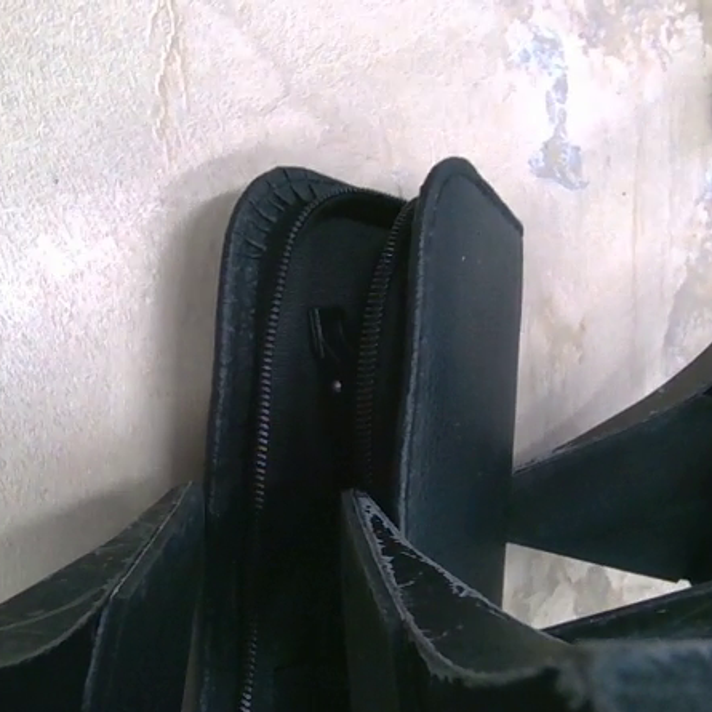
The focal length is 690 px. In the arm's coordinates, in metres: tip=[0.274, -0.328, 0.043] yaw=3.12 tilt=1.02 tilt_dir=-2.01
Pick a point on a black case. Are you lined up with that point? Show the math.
Black case: pixel (364, 380)
Where the gripper would land if lowered vertically: (231, 495)
Gap right in the image ≈ 0.031 m
Gap up in the image ≈ 0.028 m
Image right, in the arm's axes = (cos(yaw), sin(yaw)) = (cos(3.12), sin(3.12)) = (-1.000, 0.022)
Image up, in the arm's axes = (-sin(yaw), cos(yaw)) = (-0.022, -1.000)
Move = gap right × image right + gap up × image up = 0.031 × (-1.000, 0.022) + 0.028 × (-0.022, -1.000) = (-0.032, -0.027) m
Goal = tip + move = (0.274, -0.328) + (-0.032, -0.027) = (0.242, -0.355) m
Distance to move = √((-0.032)² + (-0.027)²) = 0.042 m
Lined up (within 0.02 m)? 0.042 ≥ 0.02, so no
